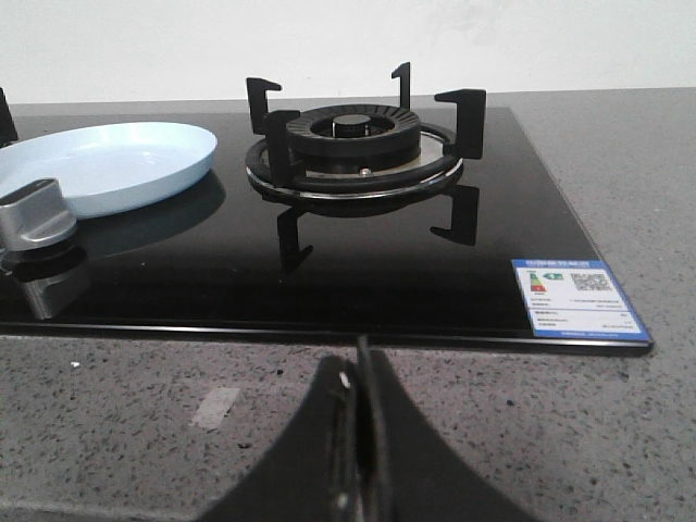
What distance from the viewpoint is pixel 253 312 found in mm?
256

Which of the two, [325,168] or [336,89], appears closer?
[325,168]

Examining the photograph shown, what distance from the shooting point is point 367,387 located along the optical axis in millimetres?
95

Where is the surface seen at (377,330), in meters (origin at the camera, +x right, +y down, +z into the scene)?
(0.015, 0.036, 0.239)

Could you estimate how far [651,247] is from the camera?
1.007ft

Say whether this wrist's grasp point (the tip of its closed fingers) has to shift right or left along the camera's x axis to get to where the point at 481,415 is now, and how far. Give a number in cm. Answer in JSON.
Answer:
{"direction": "right", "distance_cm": 4.8}

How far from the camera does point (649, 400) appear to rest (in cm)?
20.3

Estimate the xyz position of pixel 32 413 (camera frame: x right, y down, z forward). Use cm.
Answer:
(-12.2, 6.5, 21.1)

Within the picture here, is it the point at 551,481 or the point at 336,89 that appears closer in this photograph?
the point at 551,481

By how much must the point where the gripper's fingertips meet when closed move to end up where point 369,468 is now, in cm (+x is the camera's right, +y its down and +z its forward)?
(0.1, 0.2, -3.2)

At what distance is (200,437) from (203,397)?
21 millimetres

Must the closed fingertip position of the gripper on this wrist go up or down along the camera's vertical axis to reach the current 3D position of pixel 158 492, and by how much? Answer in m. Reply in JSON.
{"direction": "down", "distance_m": 0.048}

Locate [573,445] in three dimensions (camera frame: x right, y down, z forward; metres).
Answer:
(0.079, 0.068, 0.186)

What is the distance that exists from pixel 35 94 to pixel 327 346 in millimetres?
703

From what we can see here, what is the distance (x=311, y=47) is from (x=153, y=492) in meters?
0.602

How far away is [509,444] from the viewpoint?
18.8cm

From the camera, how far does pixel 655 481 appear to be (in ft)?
0.566

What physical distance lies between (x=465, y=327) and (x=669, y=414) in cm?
8.0

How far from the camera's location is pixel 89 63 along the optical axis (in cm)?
71.5

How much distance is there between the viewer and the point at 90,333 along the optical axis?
25.2cm

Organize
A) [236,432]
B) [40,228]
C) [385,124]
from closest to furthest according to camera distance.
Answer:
[236,432]
[40,228]
[385,124]

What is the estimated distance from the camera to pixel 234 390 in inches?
8.57

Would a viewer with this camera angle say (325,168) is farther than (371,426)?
Yes

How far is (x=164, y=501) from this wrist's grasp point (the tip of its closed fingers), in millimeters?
97

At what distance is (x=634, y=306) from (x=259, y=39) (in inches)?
22.36

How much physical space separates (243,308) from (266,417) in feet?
0.223

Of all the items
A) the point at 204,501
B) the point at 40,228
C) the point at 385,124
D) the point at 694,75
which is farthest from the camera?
the point at 694,75
